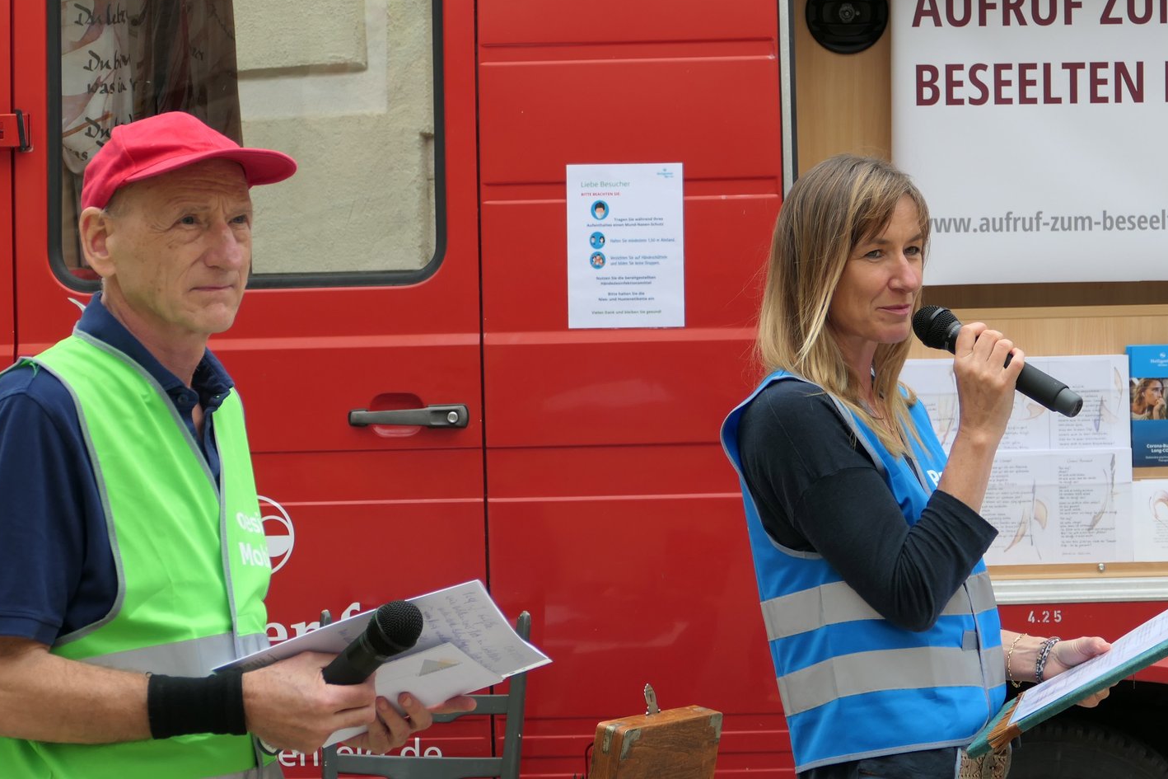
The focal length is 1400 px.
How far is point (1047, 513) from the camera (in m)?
3.01
